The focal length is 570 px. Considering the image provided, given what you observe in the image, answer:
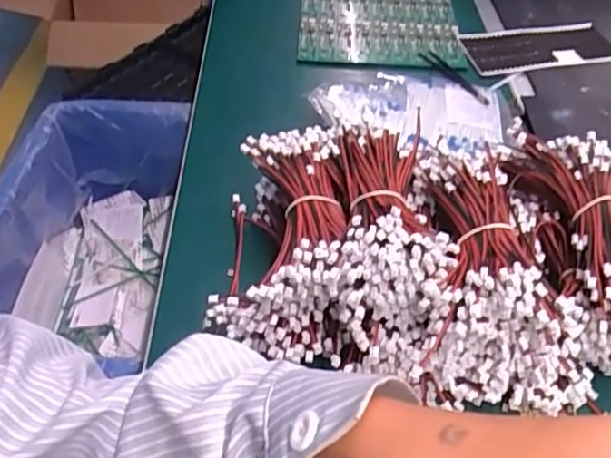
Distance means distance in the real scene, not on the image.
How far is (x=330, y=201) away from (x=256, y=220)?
0.314 ft

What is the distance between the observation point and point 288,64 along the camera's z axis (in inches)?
26.19

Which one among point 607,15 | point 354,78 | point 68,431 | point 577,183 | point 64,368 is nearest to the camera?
point 68,431

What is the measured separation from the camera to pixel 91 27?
59.86 inches

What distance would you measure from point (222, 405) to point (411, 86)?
453mm

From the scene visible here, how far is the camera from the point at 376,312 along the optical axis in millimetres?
366

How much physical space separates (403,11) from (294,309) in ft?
1.589

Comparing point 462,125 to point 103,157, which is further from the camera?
point 103,157

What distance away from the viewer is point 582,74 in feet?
2.083

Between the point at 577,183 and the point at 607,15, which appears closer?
the point at 577,183

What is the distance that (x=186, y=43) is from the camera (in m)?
1.301

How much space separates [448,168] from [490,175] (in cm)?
3.2

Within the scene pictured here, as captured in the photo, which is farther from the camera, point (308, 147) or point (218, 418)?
point (308, 147)

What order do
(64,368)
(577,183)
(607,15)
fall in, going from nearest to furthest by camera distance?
(64,368), (577,183), (607,15)

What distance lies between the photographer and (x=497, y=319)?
355 mm

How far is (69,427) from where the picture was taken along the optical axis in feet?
0.933

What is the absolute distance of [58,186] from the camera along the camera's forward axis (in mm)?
835

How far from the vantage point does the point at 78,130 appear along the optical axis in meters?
0.861

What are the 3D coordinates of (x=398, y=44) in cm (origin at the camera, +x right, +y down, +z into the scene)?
(11.2, -22.3, 67.7)

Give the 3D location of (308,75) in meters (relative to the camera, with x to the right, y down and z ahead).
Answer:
(0.004, -0.172, 0.640)

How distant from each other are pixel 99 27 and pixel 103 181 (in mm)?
797

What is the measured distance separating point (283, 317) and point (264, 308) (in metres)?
0.021

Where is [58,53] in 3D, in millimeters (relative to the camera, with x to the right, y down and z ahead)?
(-609, -439, 1506)
